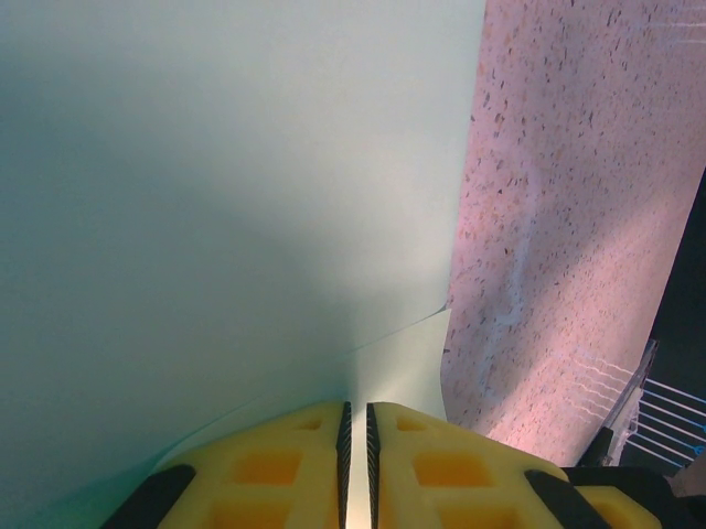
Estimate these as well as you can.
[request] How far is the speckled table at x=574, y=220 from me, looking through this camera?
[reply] 17.8 centimeters
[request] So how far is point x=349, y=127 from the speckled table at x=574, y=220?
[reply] 13.9 centimeters
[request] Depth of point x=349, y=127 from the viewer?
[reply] 7.4 centimeters
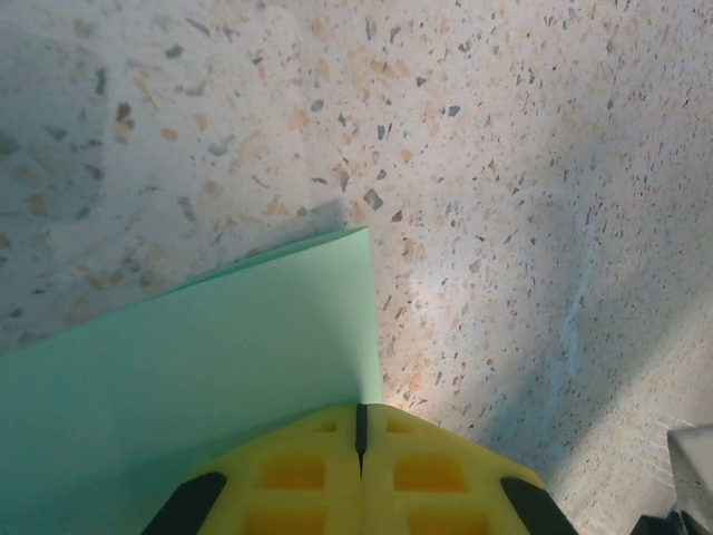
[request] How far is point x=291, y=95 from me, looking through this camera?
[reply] 6.9 centimeters
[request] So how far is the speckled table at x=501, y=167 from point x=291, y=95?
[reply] 6.2 centimeters
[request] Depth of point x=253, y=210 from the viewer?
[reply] 6.9 centimeters
